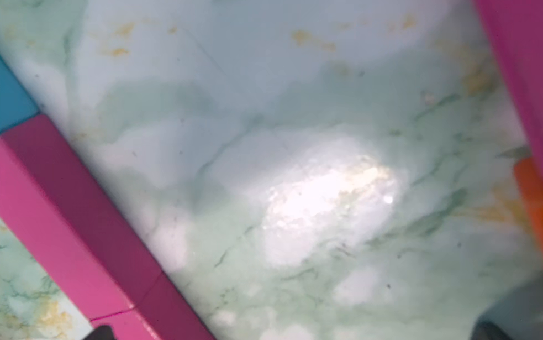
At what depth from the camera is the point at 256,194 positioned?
10.0 cm

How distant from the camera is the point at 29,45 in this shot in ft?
0.333

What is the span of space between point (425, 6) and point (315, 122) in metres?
0.032

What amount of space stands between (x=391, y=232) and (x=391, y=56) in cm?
4.1

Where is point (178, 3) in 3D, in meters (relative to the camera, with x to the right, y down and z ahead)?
(-0.021, -0.035, 0.081)

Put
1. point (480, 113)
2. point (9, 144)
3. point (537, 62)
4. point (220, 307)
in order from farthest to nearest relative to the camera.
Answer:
point (220, 307)
point (9, 144)
point (480, 113)
point (537, 62)

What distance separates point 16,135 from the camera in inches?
4.09

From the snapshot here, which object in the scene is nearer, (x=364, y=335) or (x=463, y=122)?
(x=463, y=122)

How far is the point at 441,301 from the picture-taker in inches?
3.81

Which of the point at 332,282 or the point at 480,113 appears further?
the point at 332,282

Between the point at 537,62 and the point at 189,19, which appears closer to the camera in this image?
the point at 537,62

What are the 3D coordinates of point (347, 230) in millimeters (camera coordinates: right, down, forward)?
(20, 14, 96)

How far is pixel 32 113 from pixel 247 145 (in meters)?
0.065

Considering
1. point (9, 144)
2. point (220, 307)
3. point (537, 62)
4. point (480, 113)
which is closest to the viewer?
point (537, 62)

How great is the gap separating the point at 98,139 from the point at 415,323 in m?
0.102

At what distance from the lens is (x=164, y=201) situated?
0.113 meters

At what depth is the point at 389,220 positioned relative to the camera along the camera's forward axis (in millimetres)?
90

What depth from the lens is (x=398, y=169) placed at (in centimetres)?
8.3

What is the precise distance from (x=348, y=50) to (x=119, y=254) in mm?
89

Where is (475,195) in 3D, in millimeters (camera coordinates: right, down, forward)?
(44, 5, 80)

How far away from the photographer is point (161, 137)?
10.1cm

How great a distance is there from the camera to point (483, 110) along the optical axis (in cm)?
7.0

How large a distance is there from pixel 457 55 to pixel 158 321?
0.110 meters
